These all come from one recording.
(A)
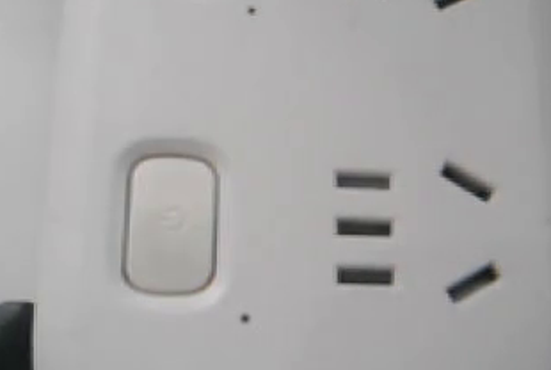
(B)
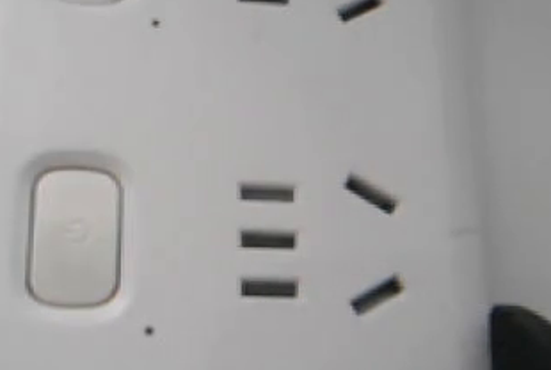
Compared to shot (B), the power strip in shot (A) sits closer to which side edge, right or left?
Right
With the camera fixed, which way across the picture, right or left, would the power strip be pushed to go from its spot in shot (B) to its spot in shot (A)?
Right
